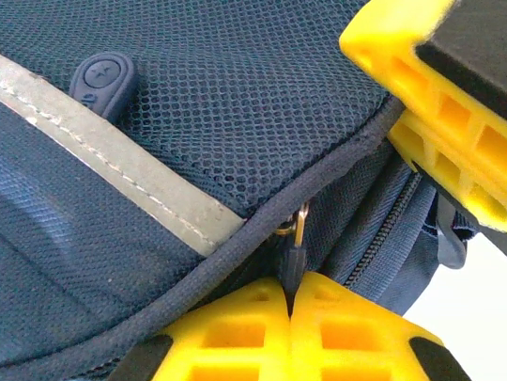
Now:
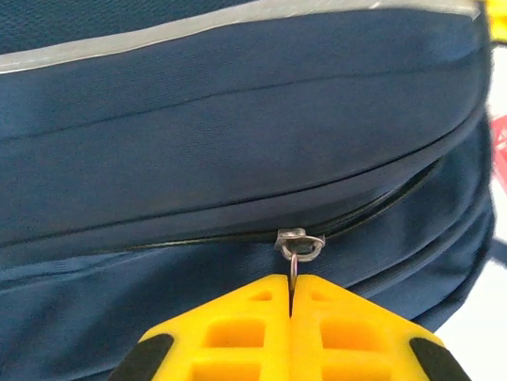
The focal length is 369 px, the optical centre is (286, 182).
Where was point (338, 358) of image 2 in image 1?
on the gripper
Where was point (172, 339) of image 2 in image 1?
on the gripper
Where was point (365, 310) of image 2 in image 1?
on the gripper
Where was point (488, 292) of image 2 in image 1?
out of view
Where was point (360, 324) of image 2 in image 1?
on the gripper
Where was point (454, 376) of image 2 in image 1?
on the gripper
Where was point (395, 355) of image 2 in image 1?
on the gripper
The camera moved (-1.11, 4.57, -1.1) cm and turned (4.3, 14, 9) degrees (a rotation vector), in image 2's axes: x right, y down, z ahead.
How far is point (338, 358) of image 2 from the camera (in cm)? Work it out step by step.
Same point in image 1: it moves with the camera, so can't triangulate
Estimated depth ≈ 5.8 cm
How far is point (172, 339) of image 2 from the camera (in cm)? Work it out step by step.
Same point in image 1: it moves with the camera, so can't triangulate
Estimated depth ≈ 6.3 cm
